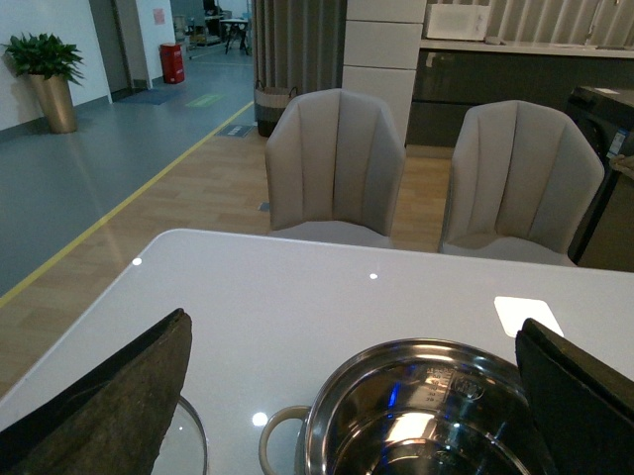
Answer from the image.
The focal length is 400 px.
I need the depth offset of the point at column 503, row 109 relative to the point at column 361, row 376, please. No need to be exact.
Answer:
around 93 cm
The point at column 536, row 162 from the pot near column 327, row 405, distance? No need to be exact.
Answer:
around 131 cm
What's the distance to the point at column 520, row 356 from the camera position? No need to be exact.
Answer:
around 10 cm
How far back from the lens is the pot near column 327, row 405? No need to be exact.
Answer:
around 34 cm
